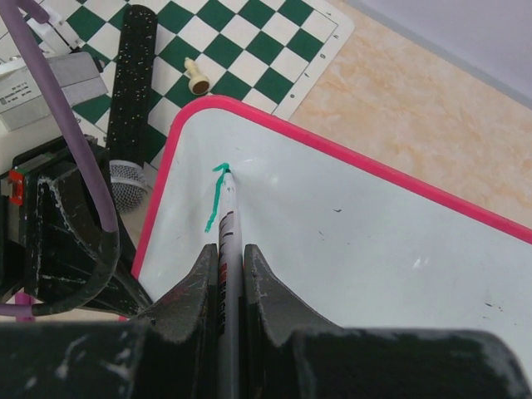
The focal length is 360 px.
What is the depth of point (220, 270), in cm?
10.8
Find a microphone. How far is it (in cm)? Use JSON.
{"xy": [128, 125], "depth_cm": 35.6}
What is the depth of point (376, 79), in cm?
45.4
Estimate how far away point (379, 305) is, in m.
0.213
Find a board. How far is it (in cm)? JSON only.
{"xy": [263, 46], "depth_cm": 44.2}
